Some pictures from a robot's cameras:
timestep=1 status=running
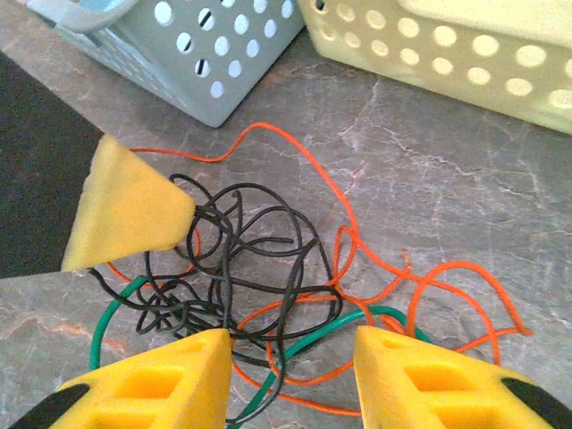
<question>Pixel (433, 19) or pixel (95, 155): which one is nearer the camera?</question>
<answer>Pixel (95, 155) is in front.</answer>
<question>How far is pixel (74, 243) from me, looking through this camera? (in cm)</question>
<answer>8.6 cm, roughly.</answer>
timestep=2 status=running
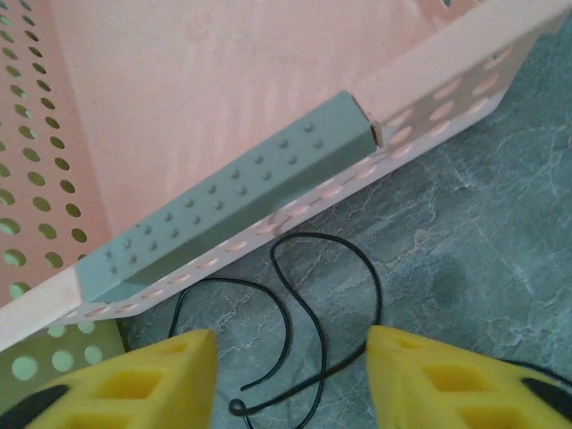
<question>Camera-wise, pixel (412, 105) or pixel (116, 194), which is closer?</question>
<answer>Pixel (412, 105) is closest.</answer>
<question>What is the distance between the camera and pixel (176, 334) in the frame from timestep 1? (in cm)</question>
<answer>Somewhere near 15.9 cm.</answer>
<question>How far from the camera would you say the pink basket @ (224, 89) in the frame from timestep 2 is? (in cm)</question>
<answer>18.5 cm or so.</answer>
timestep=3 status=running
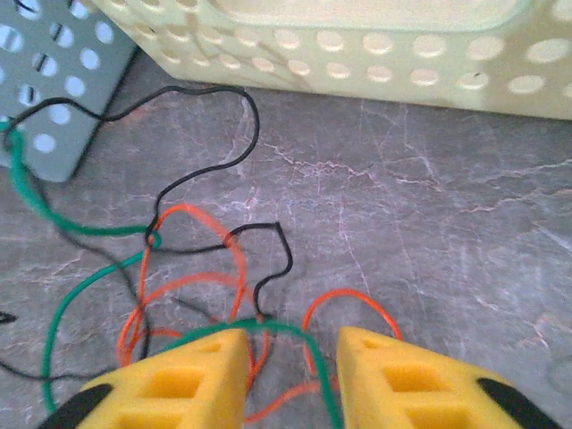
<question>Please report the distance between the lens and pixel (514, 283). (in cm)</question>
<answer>11.2 cm from the camera.</answer>
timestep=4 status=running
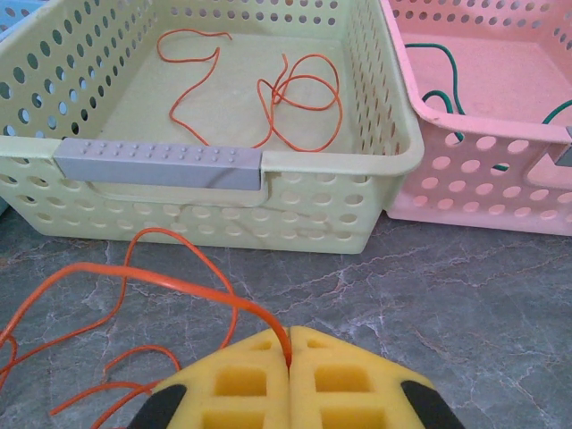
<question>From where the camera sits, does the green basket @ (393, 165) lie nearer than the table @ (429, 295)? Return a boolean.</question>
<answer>true</answer>
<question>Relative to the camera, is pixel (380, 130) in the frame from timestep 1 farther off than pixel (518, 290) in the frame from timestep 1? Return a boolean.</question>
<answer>true</answer>
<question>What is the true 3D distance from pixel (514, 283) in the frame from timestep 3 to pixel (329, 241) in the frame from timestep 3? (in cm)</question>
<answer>I'd say 6.2 cm.</answer>
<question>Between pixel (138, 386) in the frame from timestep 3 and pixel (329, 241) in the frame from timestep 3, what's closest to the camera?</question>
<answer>The closer one is pixel (138, 386) in the frame from timestep 3.</answer>
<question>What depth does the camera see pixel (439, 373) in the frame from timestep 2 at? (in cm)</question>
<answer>Pixel (439, 373) in the frame from timestep 2 sits about 7.1 cm away.</answer>
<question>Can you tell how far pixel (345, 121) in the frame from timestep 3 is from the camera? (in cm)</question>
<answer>Estimated at 14.3 cm.</answer>
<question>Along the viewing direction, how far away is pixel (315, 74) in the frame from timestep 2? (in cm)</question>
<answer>It's 16.8 cm away.</answer>
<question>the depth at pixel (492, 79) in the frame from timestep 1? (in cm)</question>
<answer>Looks like 13.2 cm.</answer>
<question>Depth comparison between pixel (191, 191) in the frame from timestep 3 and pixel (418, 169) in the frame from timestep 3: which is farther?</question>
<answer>Pixel (191, 191) in the frame from timestep 3, I'd say.</answer>
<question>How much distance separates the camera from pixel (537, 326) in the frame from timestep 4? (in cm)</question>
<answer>Estimated at 18.1 cm.</answer>
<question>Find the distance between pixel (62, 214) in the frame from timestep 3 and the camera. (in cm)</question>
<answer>17.4 cm from the camera.</answer>
